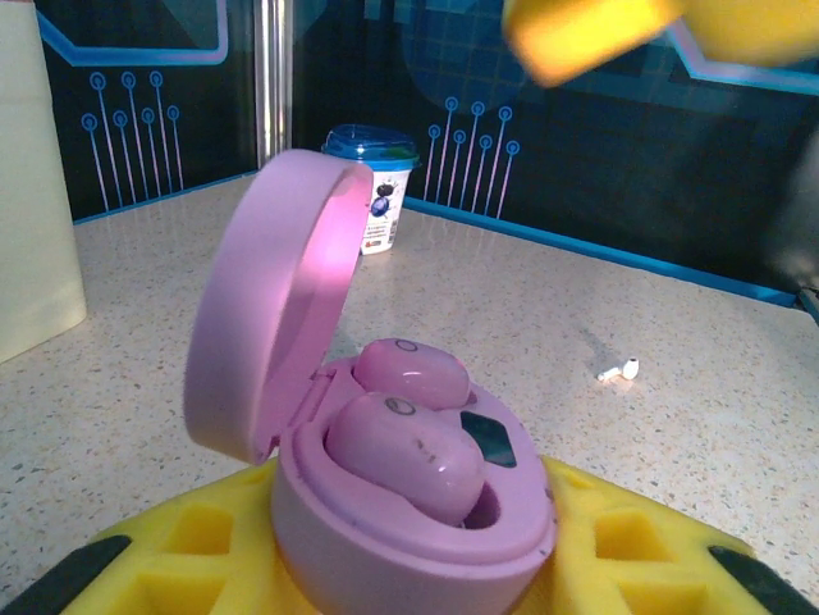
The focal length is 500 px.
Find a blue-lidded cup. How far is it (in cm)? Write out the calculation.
Position in the image: (388, 150)
Edges: (360, 124), (397, 222)
Apparent size = √((397 − 360)² + (222 − 124)²) = 105 px
Actual size ≈ 10.2 cm
Depth = focal length × actual size / apparent size = 500 × 10.2 / 105 = 48.6 cm
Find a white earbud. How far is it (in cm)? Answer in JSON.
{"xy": [630, 370], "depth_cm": 36.4}
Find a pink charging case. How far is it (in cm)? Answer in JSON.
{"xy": [362, 551], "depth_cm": 5.2}
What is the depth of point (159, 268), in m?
0.44
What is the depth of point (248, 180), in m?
0.69
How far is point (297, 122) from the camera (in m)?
0.76
